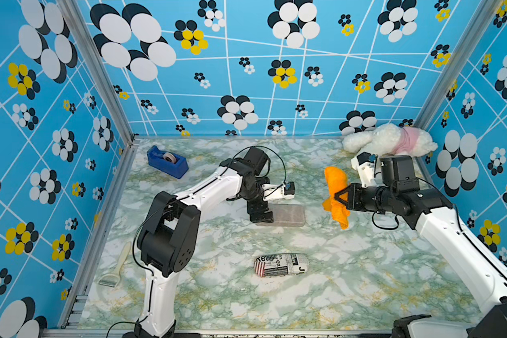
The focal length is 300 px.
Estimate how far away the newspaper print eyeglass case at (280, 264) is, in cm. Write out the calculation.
Real span ≈ 15.5 cm
Opposite edges: (254, 267), (307, 261)
Span in the image = sqrt((307 - 254)^2 + (267 - 261)^2) = 53 px
Depth = focal length * real span / span in the image = 300 * 15.5 / 53 = 87.7 cm
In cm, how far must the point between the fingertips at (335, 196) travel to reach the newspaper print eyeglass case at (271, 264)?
26.9
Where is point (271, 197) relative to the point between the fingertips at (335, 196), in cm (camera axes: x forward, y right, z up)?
1.2, -17.5, -0.5
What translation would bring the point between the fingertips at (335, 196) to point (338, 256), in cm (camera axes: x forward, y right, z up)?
9.1, 3.6, -19.4
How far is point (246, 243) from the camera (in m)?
0.94
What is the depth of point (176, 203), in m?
0.56
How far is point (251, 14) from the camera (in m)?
0.90
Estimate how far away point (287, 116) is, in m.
1.20
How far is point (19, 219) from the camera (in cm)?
69.8
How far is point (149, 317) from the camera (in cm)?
61.7
